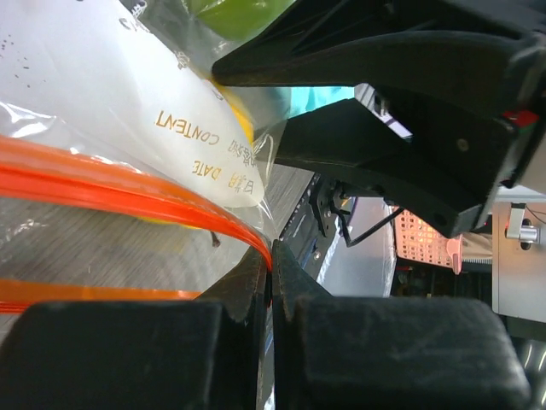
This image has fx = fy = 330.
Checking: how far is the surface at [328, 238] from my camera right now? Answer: 18.0 in
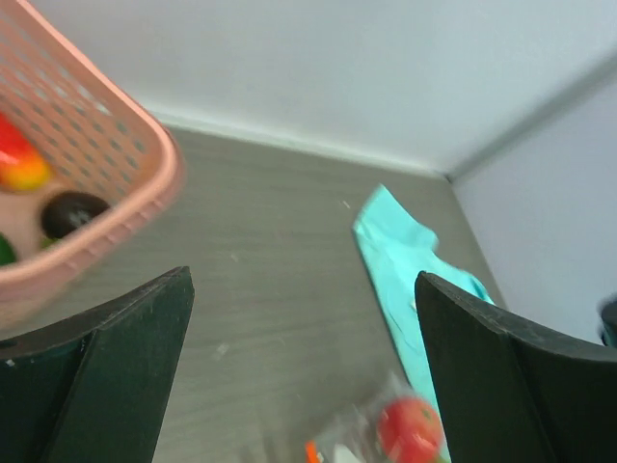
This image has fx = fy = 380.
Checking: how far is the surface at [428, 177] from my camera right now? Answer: 36.1 in
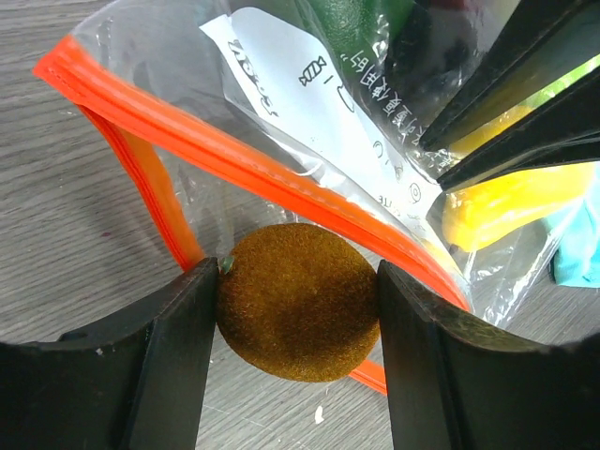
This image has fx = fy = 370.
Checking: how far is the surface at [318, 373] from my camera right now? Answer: 5.1 in
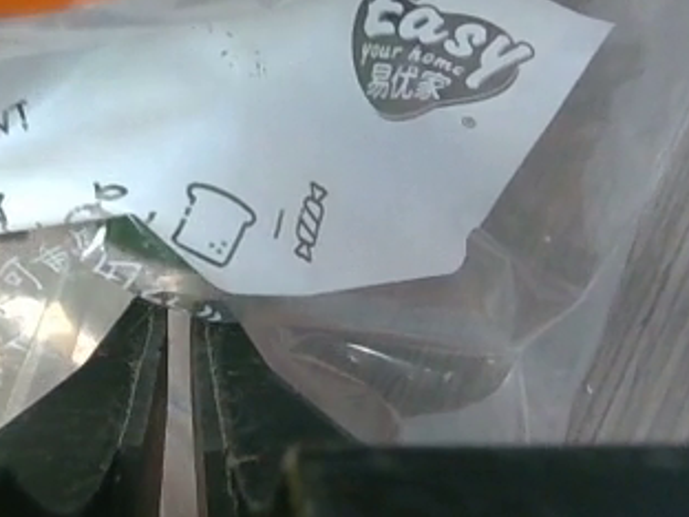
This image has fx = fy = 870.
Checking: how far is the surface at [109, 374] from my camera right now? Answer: 4.1 in
